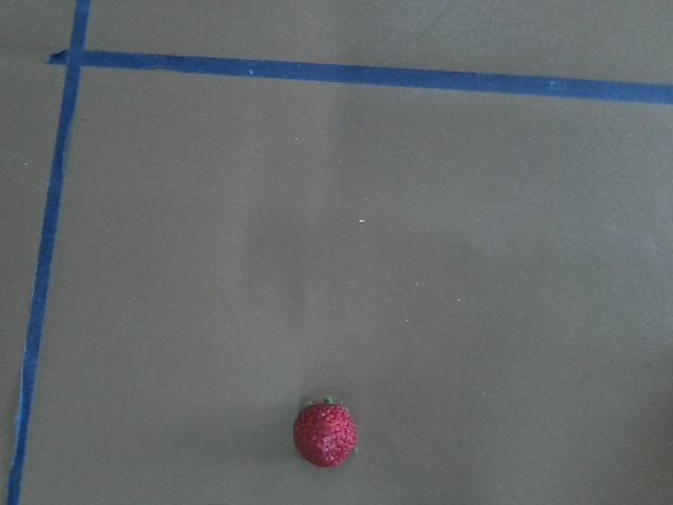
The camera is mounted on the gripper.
how far pixel (640, 389) from pixel (150, 297)
[centimeters] A rough figure will do. Don't use digits.
Answer: twenty-six centimetres
Does pixel (408, 478) sit beyond the 30 centimetres mark from the camera? (yes/no)
Answer: no
depth of pixel (131, 234)
[centimeters] A rough figure will do. Don't use digits.
Answer: twenty-eight centimetres
